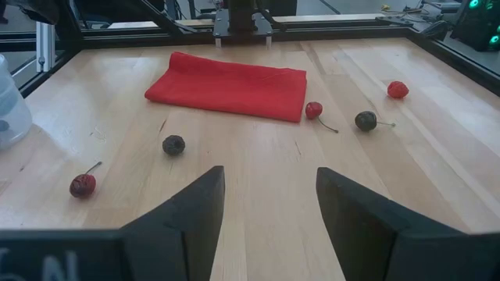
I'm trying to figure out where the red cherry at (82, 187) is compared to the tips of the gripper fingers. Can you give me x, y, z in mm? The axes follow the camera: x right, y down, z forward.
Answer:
(-170, 25, 131)
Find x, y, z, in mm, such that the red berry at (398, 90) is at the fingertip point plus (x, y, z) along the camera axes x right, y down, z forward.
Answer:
(207, -93, 260)
